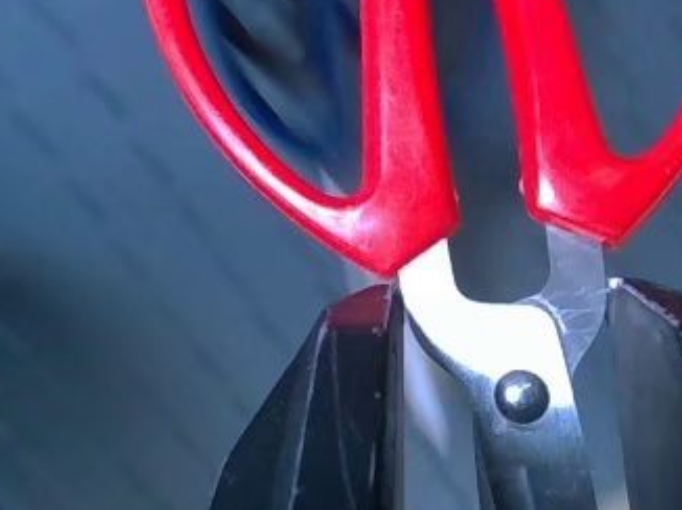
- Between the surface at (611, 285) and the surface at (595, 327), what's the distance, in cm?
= 0.7
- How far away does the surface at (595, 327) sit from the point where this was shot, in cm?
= 9.7
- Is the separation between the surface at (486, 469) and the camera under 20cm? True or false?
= true
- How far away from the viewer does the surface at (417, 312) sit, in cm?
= 9.9
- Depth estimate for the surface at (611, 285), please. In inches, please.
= 4.0
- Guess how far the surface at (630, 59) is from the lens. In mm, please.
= 252
